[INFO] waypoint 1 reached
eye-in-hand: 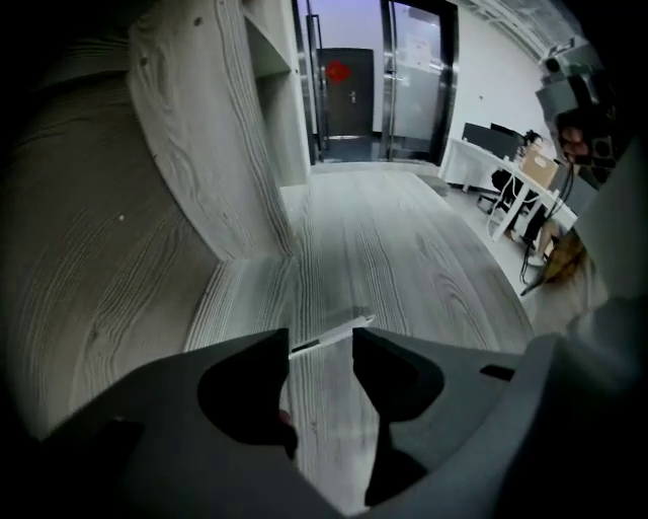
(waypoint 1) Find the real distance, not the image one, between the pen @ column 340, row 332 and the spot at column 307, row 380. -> 4.8 centimetres.
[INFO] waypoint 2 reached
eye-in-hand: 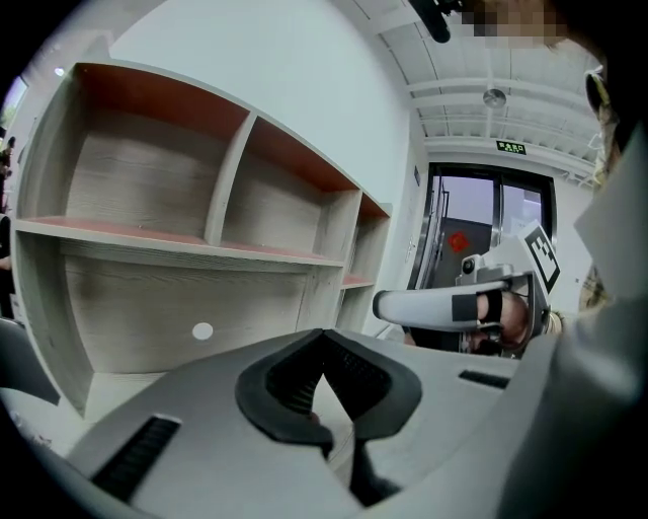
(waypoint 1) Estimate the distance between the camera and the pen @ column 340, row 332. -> 12.6 centimetres.
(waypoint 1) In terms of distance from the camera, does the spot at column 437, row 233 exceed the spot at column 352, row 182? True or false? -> False.
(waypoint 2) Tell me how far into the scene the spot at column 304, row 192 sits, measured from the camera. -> 41.3 centimetres.
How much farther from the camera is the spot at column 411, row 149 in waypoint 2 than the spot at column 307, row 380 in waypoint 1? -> 105.5 centimetres.
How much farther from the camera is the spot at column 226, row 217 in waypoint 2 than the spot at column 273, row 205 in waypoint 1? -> 10.6 centimetres.
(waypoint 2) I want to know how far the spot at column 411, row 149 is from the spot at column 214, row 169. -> 164.8 centimetres.
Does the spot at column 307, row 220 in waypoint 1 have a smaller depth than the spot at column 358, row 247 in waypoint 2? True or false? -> True.
